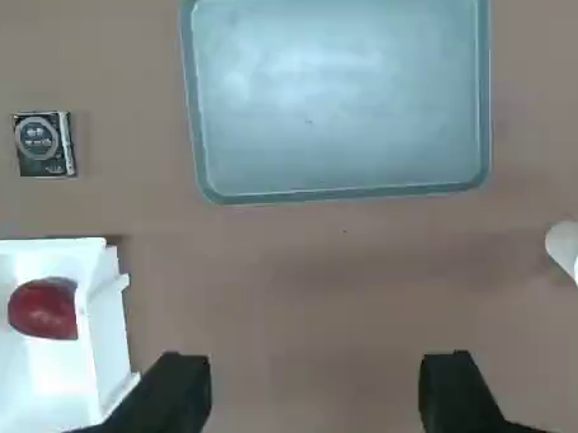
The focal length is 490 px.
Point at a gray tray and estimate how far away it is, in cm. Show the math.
Pixel: (338, 86)
Opposite edges: (187, 96), (487, 80)
Apparent span = √((487 − 187)² + (96 − 80)²) = 300 px
Physical span ≈ 35.1 cm
Distance = focal length × physical span / apparent span = 490 × 35.1 / 300 = 57.3 cm
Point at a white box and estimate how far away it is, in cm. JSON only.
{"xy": [22, 389], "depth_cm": 61.8}
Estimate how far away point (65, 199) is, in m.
0.590
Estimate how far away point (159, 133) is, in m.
0.578
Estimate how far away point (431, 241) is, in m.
0.610
